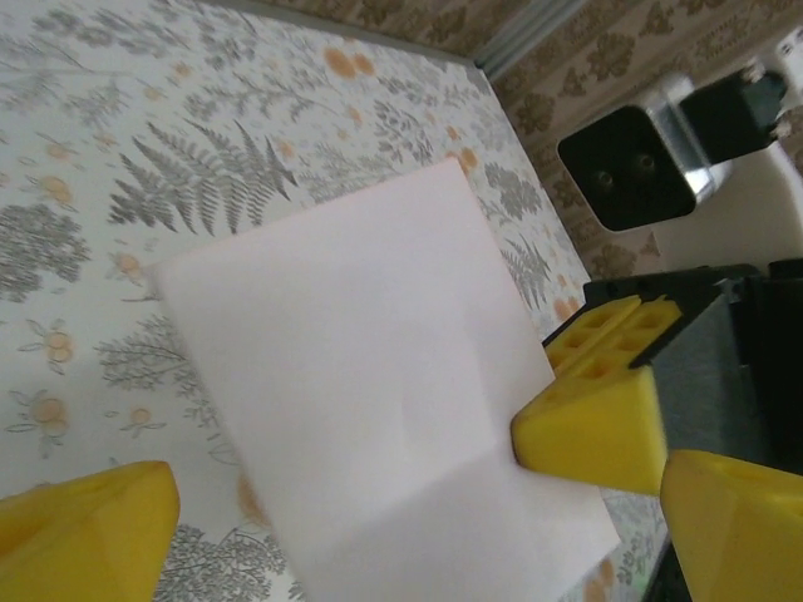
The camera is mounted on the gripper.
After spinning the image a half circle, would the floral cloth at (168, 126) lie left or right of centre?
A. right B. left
A
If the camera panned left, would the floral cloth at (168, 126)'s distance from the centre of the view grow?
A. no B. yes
A
